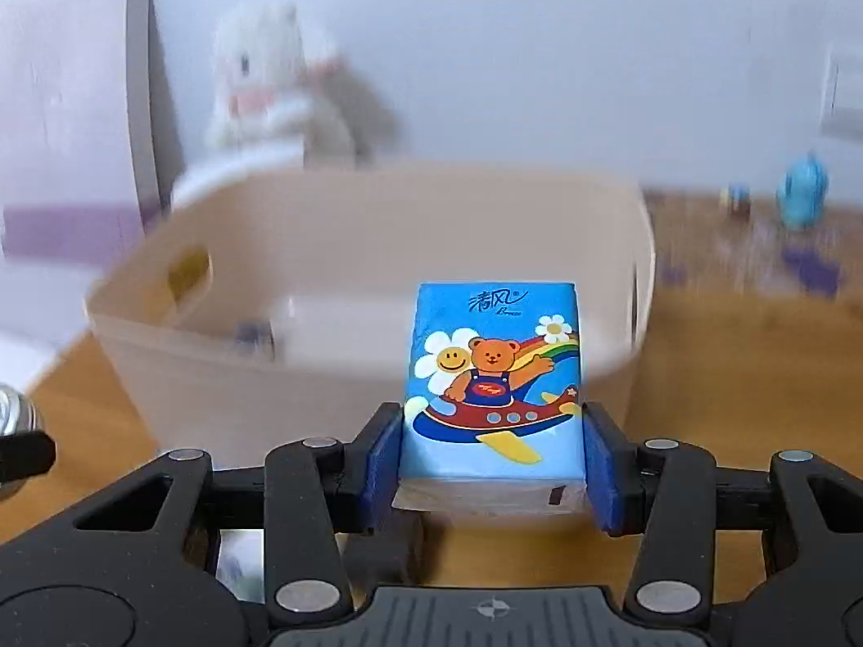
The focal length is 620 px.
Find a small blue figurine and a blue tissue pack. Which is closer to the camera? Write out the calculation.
Small blue figurine: pixel (803, 188), depth ≈ 53.6 cm
Blue tissue pack: pixel (494, 418), depth ≈ 12.7 cm
Comparison: 12.7 < 53.6
Answer: blue tissue pack
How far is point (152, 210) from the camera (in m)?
0.699
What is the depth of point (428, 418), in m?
0.128
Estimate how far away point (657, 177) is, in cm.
63.7
